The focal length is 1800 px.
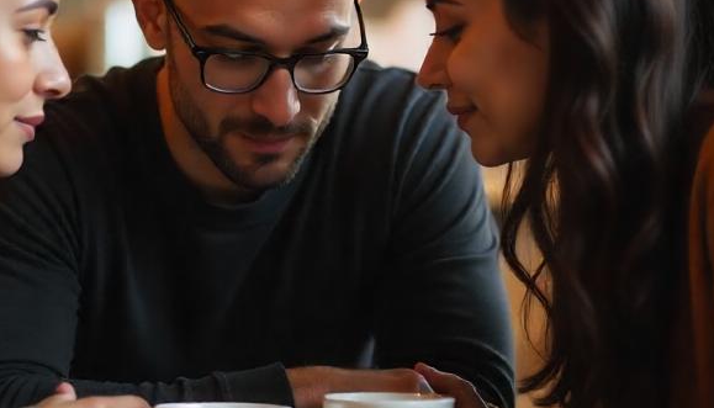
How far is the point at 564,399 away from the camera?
5.06 ft

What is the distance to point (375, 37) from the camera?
4.57 metres

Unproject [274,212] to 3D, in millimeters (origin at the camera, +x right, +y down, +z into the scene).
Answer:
(-94, 10, 2058)

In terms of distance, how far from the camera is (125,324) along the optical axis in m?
2.01

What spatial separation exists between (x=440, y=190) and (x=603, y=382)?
698 mm

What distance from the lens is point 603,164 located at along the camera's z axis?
1.38m

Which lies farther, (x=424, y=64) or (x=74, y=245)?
(x=74, y=245)

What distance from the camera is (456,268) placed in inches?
81.0

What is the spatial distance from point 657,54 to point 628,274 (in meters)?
0.17

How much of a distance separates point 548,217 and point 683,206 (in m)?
0.16

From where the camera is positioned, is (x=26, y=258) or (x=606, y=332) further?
(x=26, y=258)

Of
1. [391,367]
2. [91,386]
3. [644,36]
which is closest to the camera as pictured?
[644,36]

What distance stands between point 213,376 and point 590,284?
52 cm

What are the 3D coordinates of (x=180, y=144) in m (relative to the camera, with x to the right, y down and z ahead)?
(-0.20, -0.07, 2.04)

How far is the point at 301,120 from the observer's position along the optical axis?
195cm

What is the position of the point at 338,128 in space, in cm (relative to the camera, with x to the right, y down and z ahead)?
(-2, -9, 210)

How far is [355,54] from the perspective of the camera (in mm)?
1932

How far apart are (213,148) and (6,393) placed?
407 millimetres

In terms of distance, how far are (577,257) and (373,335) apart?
756mm

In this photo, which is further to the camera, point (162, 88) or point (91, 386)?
point (162, 88)

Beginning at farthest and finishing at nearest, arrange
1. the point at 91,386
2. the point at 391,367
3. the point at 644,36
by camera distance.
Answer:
1. the point at 391,367
2. the point at 91,386
3. the point at 644,36

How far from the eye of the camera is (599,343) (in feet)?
4.60

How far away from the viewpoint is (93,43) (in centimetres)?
534
